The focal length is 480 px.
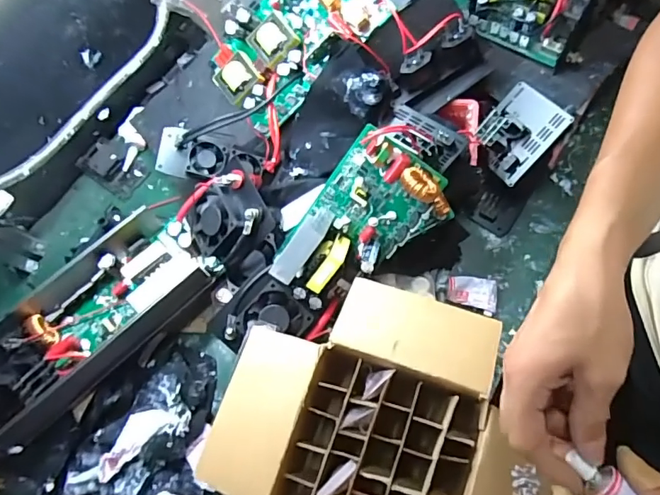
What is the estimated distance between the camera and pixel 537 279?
0.556m

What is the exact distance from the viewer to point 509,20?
1.900ft

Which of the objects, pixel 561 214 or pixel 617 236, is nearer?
pixel 617 236

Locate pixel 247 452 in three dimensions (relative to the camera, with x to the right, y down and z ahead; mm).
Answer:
(-66, 168, 416)

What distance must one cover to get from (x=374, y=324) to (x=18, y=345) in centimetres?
34.1

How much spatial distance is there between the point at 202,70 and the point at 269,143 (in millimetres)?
137

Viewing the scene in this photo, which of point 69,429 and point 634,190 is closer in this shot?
point 634,190

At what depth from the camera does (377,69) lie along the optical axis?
0.537 metres

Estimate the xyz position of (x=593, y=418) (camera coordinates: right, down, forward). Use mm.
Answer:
(157, 100, 281)

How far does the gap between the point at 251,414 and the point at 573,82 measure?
53.2 centimetres

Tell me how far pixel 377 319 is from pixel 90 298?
33.1cm

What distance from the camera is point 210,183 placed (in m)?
0.528

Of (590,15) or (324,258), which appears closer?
(324,258)

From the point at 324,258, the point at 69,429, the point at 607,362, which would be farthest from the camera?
the point at 69,429

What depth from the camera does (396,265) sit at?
0.548m

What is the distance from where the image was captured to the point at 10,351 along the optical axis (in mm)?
483

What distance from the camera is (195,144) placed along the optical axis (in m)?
0.550

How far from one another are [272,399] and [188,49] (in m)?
0.544

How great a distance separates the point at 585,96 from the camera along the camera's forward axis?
564 mm

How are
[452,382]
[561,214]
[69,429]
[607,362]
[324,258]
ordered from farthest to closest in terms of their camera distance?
[561,214] → [69,429] → [324,258] → [452,382] → [607,362]

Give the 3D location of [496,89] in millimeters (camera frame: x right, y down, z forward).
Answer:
(210, -199, 578)

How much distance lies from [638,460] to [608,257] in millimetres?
124

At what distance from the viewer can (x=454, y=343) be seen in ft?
1.386
